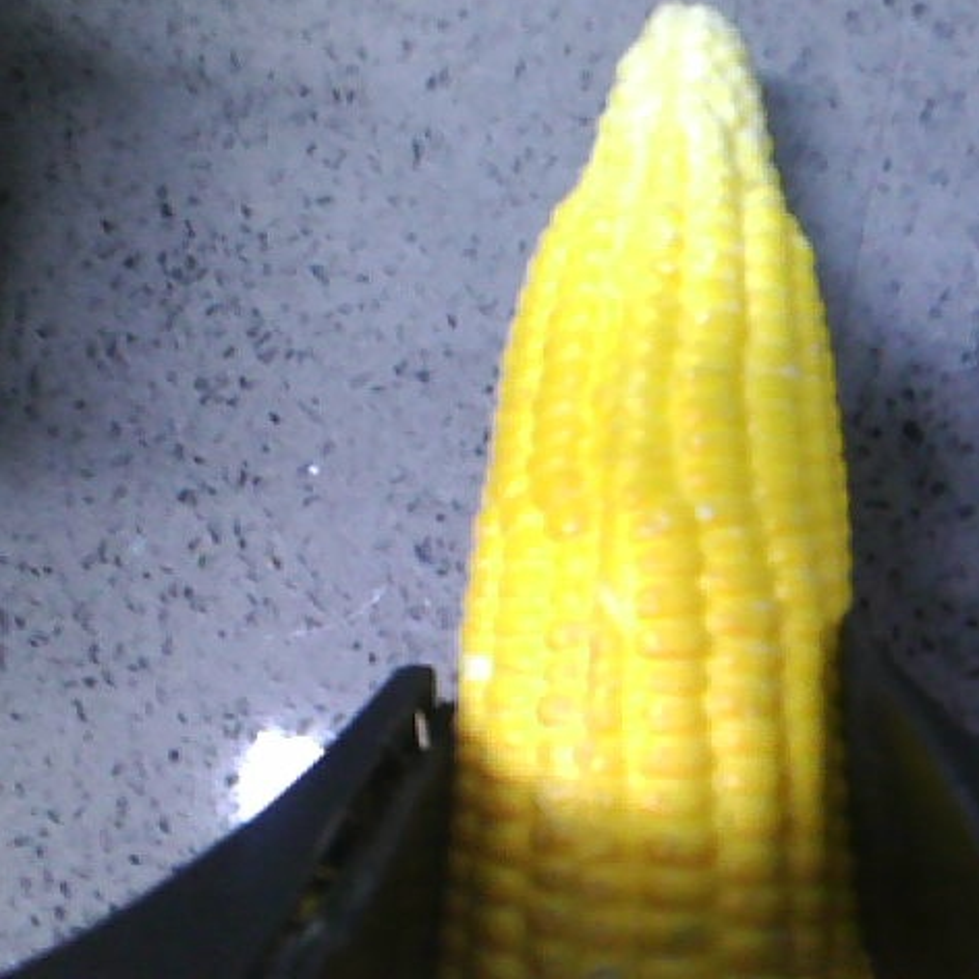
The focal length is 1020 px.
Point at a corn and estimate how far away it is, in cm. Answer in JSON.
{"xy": [650, 812], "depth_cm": 9.9}
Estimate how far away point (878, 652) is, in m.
0.110
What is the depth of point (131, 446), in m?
0.174
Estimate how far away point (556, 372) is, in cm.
12.2
